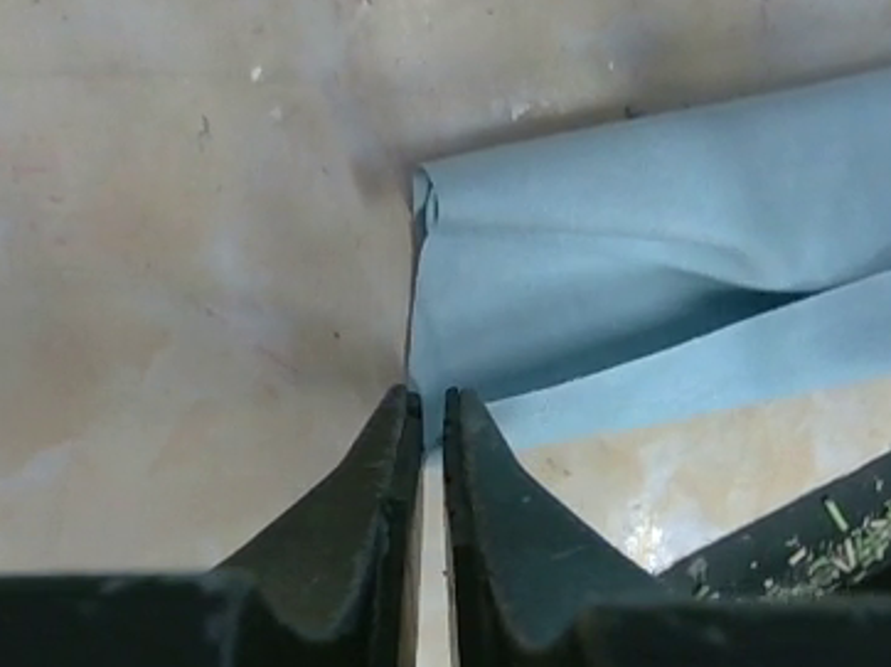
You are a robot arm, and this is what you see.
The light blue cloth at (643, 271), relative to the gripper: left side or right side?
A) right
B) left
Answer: A
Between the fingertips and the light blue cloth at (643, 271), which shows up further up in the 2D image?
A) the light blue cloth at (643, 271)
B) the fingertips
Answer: A
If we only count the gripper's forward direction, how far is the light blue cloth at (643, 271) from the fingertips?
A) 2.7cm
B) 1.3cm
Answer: A
